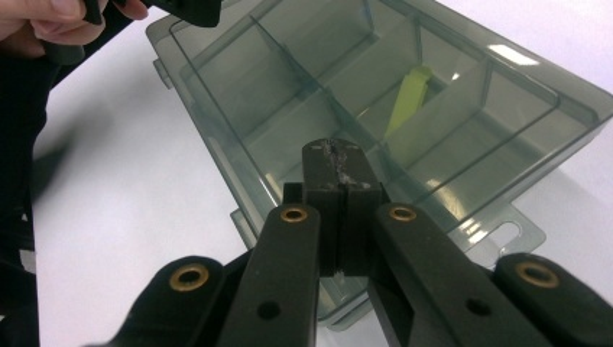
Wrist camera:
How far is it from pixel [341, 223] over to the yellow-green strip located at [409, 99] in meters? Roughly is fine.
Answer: 0.12 m
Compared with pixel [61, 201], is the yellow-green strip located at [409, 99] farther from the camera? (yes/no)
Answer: no
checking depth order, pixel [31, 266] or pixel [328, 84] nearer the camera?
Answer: pixel [328, 84]
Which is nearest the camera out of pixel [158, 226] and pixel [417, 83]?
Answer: pixel [417, 83]
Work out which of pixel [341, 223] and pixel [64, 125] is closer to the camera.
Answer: pixel [341, 223]
